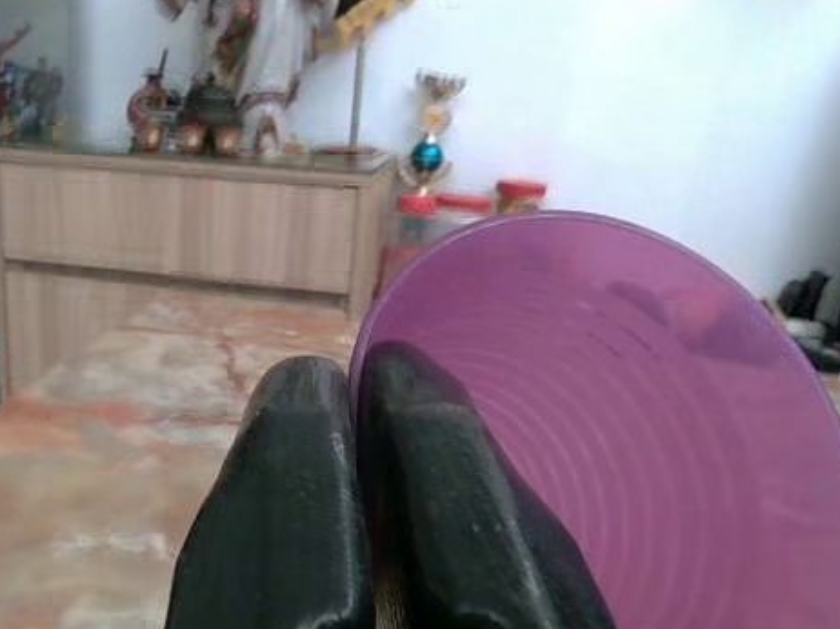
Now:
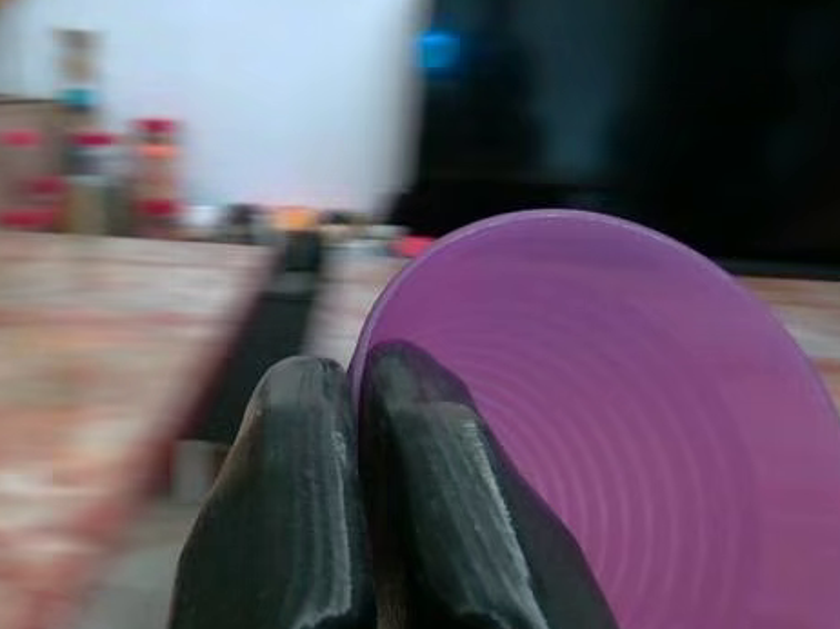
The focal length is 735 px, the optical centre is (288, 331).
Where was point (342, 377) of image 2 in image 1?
on the gripper
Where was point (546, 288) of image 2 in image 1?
moved
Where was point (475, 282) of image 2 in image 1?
moved
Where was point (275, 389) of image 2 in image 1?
on the gripper
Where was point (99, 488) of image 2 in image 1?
out of view
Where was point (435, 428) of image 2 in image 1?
on the gripper
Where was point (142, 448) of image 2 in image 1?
out of view
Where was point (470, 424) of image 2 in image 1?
on the gripper
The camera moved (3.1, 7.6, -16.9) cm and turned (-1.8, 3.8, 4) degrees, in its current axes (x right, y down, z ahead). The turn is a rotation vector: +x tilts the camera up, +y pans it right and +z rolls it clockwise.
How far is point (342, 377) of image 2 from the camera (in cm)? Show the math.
Same point in image 1: it moves with the camera, so can't triangulate
Depth ≈ 8.5 cm
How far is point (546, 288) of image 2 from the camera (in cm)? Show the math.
Same point in image 1: it moved, so can't triangulate
Depth ≈ 12.0 cm
